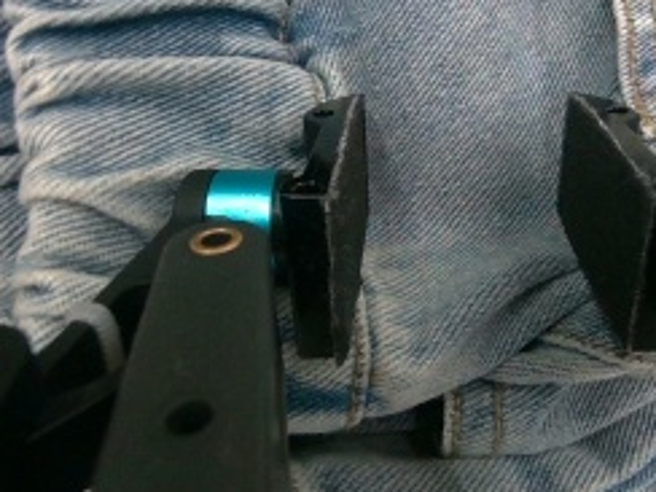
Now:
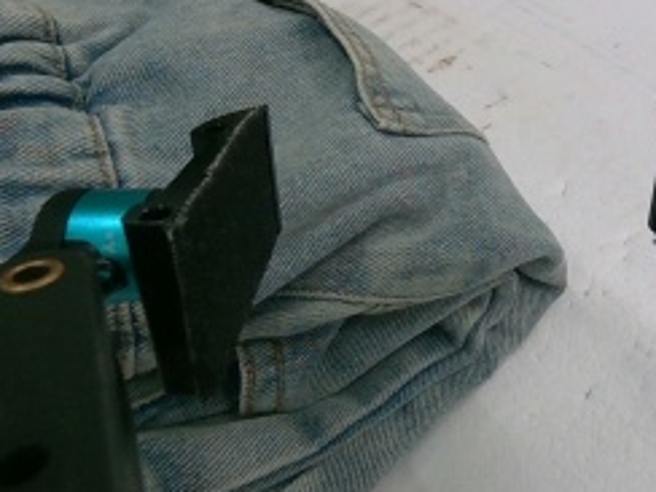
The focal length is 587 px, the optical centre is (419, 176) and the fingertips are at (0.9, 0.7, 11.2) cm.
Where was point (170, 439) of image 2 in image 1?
[365, 475]
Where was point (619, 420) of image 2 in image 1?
out of view
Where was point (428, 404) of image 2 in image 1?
out of view
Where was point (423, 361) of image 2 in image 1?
out of view
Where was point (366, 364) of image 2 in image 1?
[616, 413]
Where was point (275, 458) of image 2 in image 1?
out of view
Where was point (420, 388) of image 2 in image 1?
out of view
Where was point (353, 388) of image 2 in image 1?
[598, 440]
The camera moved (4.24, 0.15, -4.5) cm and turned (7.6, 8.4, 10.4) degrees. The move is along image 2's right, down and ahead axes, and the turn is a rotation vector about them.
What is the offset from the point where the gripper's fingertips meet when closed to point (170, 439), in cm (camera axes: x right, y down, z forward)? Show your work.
Match in image 1: (365, 475)
Lens distortion: small
With the camera's turn undone = (365, 475) rotated by (-7.6, -8.4, -10.4) degrees = (337, 601)
Shift in x = 337 − 170 = 167 px
Pixels from centre = 337 − 419 = -82 px
Depth = (focal length × move right − pixels from centre × move ahead) ÷ shift = (587 × 4.24 − (-82) × (-4.5)) ÷ 167 = (2488.88 − 369) ÷ 167 = 2119.88 ÷ 167 = 12.7 cm
Right of the camera = (x − centre x) × depth ÷ focal length = (170 − 419) × 12.7 ÷ 587 = -5.4 cm
Down from the camera = (y − centre y) × depth ÷ focal length = (439 − 176) × 12.7 ÷ 587 = 5.7 cm
From the fingertips = (right, down, depth) − fingertips = (-5.4, 5.7, 12.7) − (0.9, 0.7, 11.2) = (-6.3, 5.0, 1.5) cm
Between the fingers? no
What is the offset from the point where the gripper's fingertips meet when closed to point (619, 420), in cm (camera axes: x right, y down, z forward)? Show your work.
Match in image 1: out of view, so can't triangulate
Depth ≈ 16.2 cm
Right of the camera = (x − centre x) × depth ÷ focal length = (619 − 419) × 16.2 ÷ 587 = 5.5 cm
Down from the camera = (y − centre y) × depth ÷ focal length = (420 − 176) × 16.2 ÷ 587 = 6.7 cm
From the fingertips = (right, down, depth) − fingertips = (5.5, 6.7, 16.2) − (0.9, 0.7, 11.2) = (4.6, 6.0, 5.0) cm
Between the fingers? no
